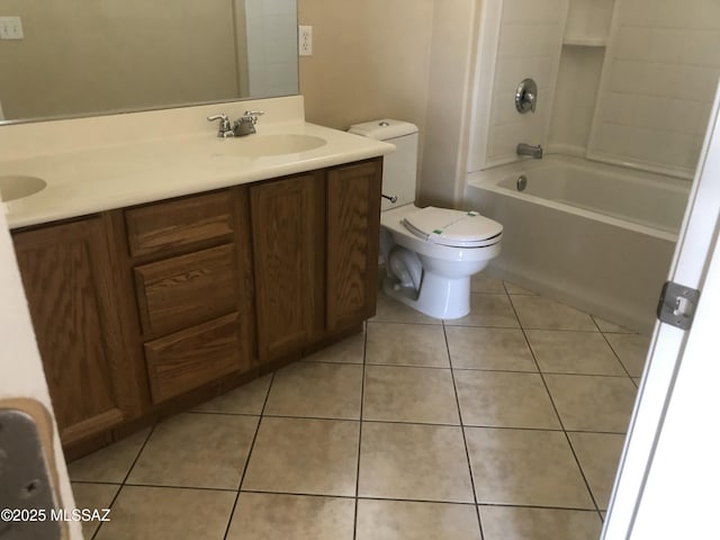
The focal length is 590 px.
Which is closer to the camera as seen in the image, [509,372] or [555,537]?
[555,537]

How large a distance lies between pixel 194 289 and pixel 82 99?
736mm

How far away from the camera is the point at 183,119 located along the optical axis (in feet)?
6.95

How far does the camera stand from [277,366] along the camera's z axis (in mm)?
2254

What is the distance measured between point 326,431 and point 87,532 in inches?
29.4

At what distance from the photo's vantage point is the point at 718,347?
2.30ft

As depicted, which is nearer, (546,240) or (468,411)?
(468,411)

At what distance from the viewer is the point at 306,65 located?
2.46 metres

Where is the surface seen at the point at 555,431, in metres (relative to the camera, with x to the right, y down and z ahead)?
(0.66, 0.55, 1.98)

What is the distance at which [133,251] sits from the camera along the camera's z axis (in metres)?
1.62

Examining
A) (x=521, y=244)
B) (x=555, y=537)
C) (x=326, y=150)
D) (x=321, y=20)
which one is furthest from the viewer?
(x=521, y=244)

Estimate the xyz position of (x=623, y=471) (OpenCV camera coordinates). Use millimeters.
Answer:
(381, 292, 848)

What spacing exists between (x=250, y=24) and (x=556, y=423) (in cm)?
186

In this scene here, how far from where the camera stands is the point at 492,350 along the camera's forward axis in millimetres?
2436

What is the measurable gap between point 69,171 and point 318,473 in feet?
3.82

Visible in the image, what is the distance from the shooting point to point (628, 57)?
3146 mm

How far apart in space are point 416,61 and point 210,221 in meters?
1.62

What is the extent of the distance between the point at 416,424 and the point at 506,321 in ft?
2.86

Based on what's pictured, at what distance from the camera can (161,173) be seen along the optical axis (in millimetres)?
1719

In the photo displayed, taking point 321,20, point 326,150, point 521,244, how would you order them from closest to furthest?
point 326,150
point 321,20
point 521,244

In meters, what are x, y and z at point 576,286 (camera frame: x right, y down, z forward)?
(1.02, 0.08, 2.77)

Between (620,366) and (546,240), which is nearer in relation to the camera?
(620,366)

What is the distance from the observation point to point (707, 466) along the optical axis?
0.74m
